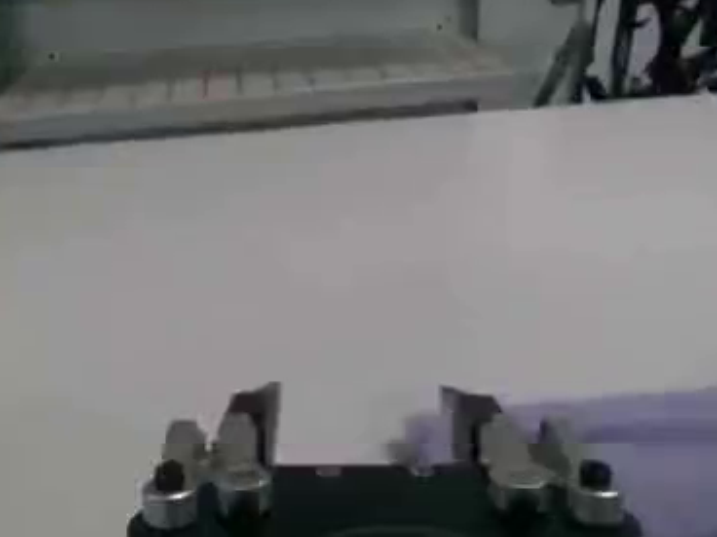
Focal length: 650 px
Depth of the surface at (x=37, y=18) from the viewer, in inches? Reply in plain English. The surface at (x=37, y=18) sits 46.9 in from the camera.
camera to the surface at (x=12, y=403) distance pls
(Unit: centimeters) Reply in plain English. Seen from the camera, the surface at (x=12, y=403) lies at a depth of 29.9 cm.
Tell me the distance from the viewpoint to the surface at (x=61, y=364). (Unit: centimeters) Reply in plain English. The distance between the lens and the surface at (x=61, y=364) is 32.4 cm.
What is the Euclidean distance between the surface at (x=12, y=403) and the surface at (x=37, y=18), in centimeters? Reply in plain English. As the crow flies, the surface at (x=12, y=403) to the surface at (x=37, y=18) is 114.1 cm.
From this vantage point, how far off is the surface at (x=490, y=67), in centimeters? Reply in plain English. The distance from the camera to the surface at (x=490, y=67) is 111.3 cm.
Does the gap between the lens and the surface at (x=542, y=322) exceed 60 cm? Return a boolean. False
